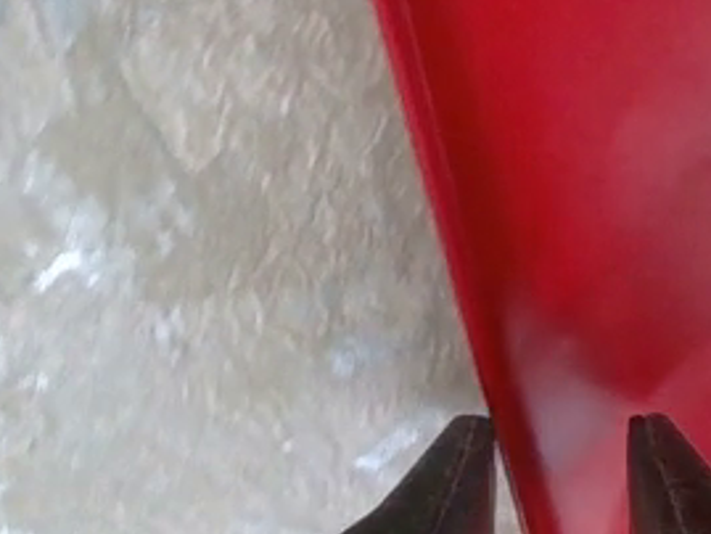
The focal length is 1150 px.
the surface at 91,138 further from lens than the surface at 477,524 Yes
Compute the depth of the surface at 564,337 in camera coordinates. Depth: 15.3 centimetres.
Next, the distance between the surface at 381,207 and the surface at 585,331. About 3.2 centimetres.
